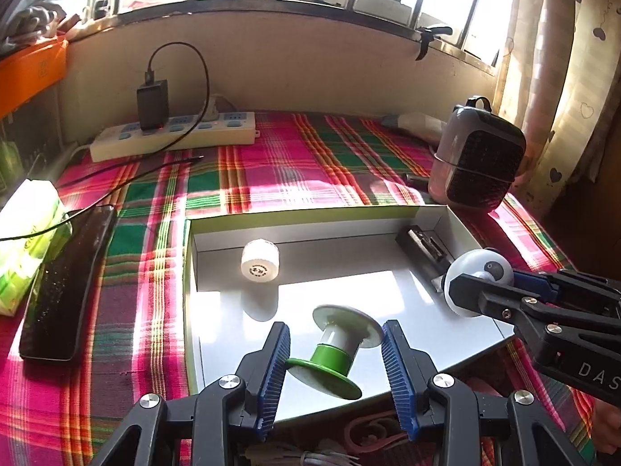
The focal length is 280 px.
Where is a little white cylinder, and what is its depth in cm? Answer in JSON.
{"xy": [259, 261], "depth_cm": 18.4}
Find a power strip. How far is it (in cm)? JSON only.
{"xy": [171, 133], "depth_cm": 29.7}
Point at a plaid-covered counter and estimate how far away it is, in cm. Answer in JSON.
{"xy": [290, 164], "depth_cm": 33.1}
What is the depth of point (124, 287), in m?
0.169
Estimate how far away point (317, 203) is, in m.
0.282
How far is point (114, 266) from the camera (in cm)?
17.7
